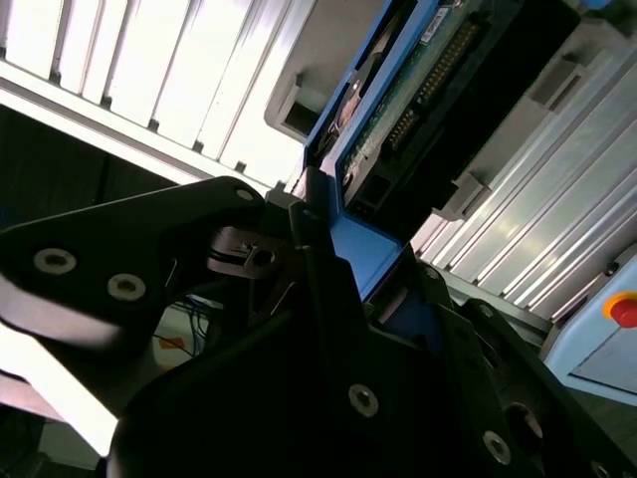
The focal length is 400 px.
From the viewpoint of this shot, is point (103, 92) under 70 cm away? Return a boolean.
True
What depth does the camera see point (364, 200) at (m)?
Approximately 0.126 m
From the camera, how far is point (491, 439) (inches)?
Approximately 2.7 in
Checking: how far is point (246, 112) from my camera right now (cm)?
Approximately 32.7 cm
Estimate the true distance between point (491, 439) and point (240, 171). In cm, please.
Approximately 31.8 cm
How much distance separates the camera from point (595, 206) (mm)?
Approximately 382 mm
